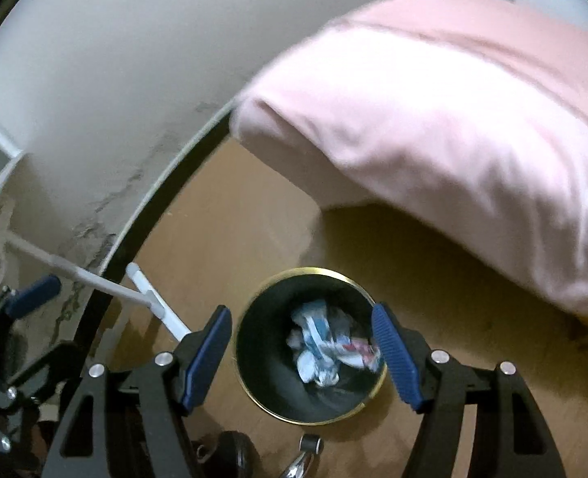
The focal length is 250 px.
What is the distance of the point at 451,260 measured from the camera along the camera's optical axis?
22.02 inches

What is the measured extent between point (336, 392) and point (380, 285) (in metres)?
0.282

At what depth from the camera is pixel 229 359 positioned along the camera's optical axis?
617mm

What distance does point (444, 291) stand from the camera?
1.751 feet

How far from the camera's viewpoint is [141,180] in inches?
31.92

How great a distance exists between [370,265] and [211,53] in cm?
97.9

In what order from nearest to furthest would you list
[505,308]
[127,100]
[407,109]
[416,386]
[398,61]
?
[416,386], [407,109], [398,61], [505,308], [127,100]

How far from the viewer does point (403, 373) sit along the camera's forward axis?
0.074m

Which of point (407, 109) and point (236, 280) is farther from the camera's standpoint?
point (236, 280)

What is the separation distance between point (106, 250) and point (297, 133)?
90.8 centimetres

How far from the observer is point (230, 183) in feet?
2.923

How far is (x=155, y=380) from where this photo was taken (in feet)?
0.206

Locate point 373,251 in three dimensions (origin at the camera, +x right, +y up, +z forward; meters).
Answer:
(0.210, -0.033, 0.635)

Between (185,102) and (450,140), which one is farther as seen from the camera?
(185,102)

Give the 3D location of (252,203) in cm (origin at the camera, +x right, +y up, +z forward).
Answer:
(-13.8, 11.6, 81.5)

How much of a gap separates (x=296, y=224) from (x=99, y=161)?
2.355 ft

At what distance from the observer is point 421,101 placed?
235mm
